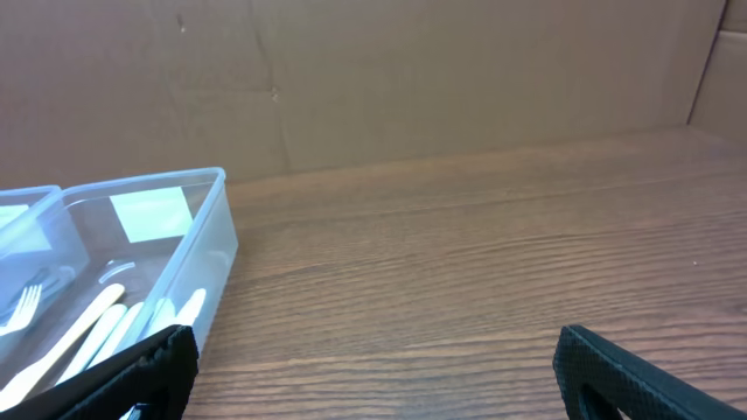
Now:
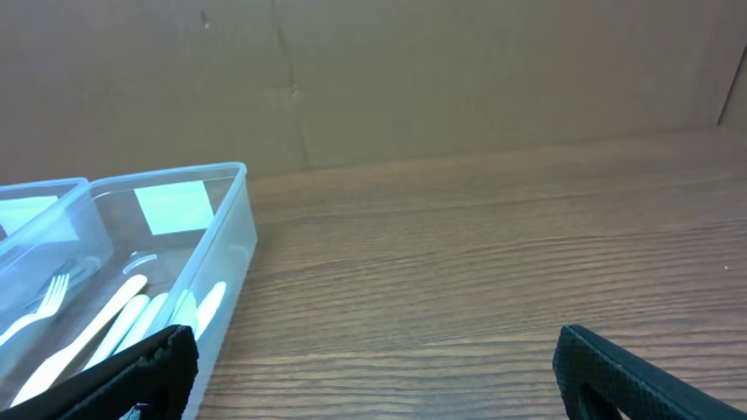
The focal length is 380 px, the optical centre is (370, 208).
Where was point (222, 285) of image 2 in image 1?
[202, 292]
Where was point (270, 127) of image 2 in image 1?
[250, 131]
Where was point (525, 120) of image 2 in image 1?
[504, 122]
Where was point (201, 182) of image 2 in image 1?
[179, 188]
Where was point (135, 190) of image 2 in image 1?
[111, 197]
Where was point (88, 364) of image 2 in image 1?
[61, 378]
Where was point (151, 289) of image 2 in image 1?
[128, 299]
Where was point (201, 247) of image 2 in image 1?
[178, 254]
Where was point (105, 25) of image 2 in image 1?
[77, 28]
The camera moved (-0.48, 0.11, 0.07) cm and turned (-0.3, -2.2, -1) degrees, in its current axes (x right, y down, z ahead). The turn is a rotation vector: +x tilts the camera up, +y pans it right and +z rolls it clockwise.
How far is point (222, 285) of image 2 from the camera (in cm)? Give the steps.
In image 1: (202, 292)
Lens distortion: small
Corrected for the turn = (202, 292) rotated by (0.3, 2.2, 1) degrees = (218, 286)
Shift in x = 218 - 222 = -4 px, too small to triangulate
Depth ≈ 34.0 cm
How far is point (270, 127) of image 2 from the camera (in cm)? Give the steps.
In image 1: (250, 131)
Lens distortion: small
Corrected for the turn = (250, 131) rotated by (0.3, 2.2, 1) degrees = (267, 128)
Shift in x = 267 - 270 = -3 px, too small to triangulate
Depth ≈ 59.8 cm
